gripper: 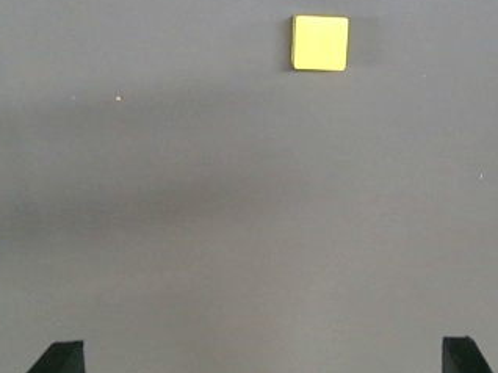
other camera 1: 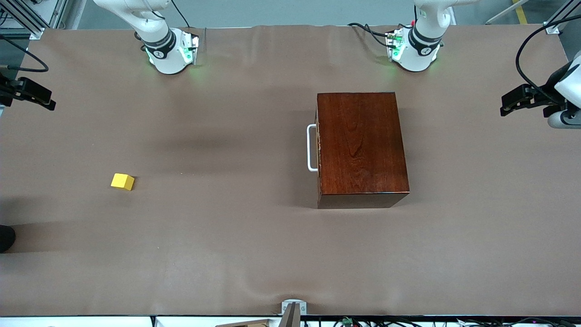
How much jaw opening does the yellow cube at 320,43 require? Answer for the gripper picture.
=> around 2.2 inches
